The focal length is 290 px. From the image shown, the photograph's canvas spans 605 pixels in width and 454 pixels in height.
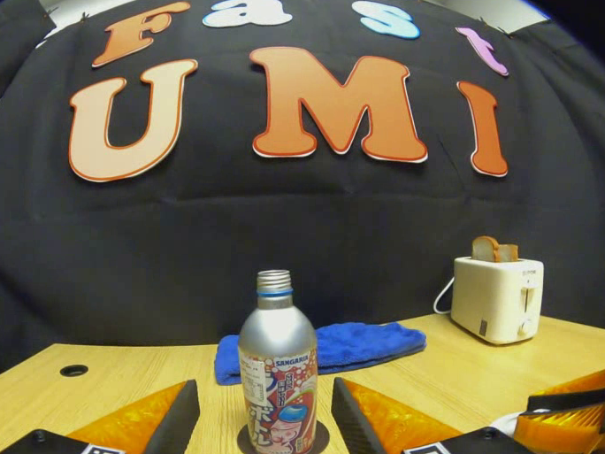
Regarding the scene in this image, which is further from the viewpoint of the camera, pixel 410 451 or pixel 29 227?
pixel 29 227

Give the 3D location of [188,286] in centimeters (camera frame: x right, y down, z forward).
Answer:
(-18.7, 10.9, 43.0)

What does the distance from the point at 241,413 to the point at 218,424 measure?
0.03m

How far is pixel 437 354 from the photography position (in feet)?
1.18

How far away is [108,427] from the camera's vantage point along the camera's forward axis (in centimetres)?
6.2

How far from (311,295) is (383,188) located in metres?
0.26

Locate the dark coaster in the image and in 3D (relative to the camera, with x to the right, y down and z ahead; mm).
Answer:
(321, 436), at (26, 207, 185)

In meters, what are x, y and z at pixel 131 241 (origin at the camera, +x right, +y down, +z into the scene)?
(-0.283, 0.019, 0.409)

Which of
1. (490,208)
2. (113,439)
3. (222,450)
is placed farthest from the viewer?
(490,208)

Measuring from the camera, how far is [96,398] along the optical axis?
20.8 centimetres

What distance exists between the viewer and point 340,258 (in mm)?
492

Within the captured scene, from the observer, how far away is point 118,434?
0.06 m

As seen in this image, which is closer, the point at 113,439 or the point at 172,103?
the point at 113,439

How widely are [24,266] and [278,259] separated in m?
0.51

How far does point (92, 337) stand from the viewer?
15.01 inches

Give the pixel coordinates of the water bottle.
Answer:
[277, 367]

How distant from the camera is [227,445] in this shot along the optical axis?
0.550 ft

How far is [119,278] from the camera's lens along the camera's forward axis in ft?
1.32

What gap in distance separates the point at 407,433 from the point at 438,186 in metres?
0.58
